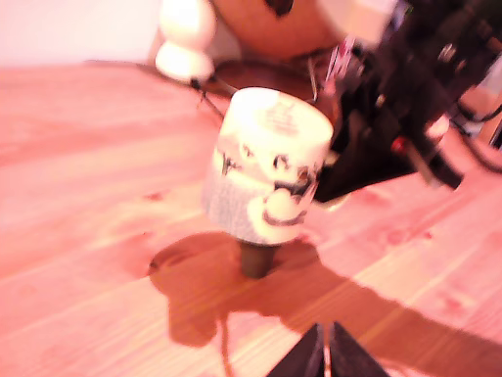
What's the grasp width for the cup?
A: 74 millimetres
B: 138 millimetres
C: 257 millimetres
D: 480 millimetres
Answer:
A: 74 millimetres
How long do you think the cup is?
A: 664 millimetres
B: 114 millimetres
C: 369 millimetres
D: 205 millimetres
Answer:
B: 114 millimetres
